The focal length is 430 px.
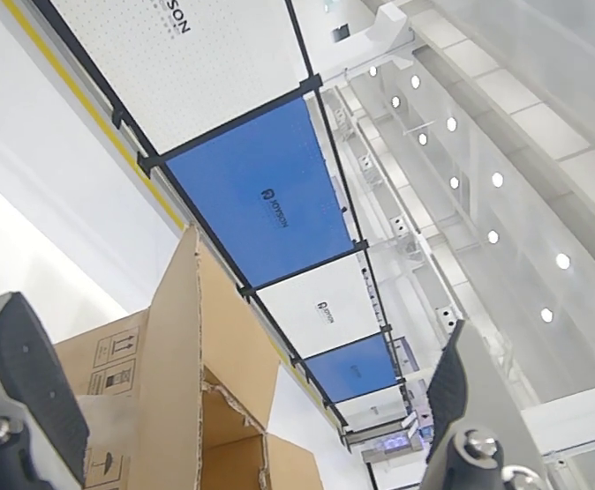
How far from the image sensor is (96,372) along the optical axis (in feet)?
1.140

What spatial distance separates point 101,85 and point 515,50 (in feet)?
27.783

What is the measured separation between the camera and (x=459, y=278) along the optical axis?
8.804 meters

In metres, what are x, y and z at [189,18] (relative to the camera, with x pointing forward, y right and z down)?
(2.139, -0.531, -1.104)

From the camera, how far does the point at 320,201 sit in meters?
3.045

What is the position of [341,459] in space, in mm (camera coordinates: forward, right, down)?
(5026, 567, 2668)

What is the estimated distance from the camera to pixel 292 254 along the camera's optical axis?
333.4 centimetres

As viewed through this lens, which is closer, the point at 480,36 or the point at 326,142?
the point at 326,142

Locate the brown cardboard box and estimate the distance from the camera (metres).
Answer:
(168, 430), 0.245 metres

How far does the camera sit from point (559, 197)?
7.794 metres

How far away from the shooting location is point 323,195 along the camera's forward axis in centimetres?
300.8

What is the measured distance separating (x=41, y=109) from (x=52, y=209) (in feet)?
1.664

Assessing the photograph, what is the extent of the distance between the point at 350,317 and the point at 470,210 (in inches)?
245.91

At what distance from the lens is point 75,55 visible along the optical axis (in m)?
2.119

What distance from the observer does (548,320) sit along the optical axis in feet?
26.574

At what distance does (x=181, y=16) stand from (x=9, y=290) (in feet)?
6.787

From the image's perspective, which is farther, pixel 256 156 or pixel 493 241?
pixel 493 241

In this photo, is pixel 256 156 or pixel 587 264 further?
pixel 587 264
